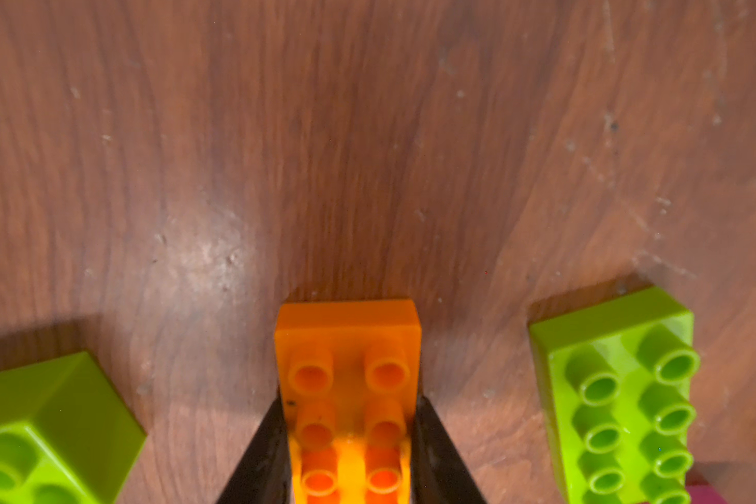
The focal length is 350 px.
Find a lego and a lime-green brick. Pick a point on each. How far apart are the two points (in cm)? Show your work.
Lego: at (345, 346), depth: about 7.6 cm
Lime-green brick: at (614, 355), depth: about 7.9 cm
Gap across the image: about 6.1 cm
Depth gap = 7.9 - 7.6 = 0.3 cm
Total distance = sqrt(gap across the image^2 + depth gap^2) = sqrt(6.1^2 + 0.3^2) = 6.1 cm
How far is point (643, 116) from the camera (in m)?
0.068
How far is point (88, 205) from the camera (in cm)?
7.2
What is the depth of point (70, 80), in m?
0.063
